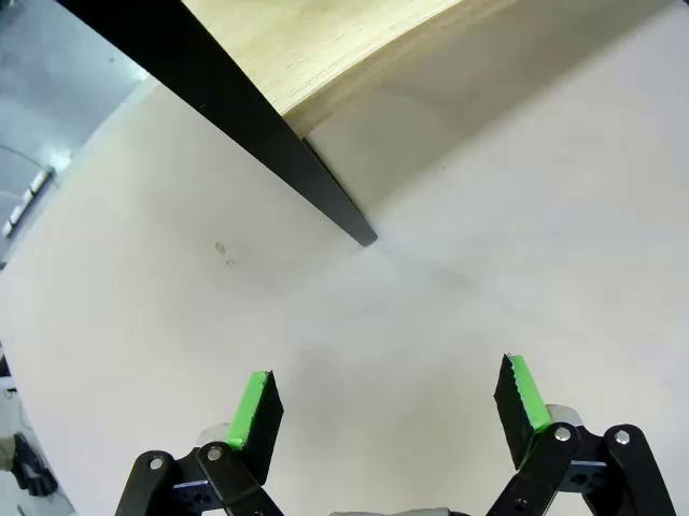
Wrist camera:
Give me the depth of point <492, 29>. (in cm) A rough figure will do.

About 24 cm

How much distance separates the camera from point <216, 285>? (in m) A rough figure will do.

About 0.26 m

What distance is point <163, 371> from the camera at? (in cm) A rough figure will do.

About 26 cm

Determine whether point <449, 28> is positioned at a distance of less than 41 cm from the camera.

Yes

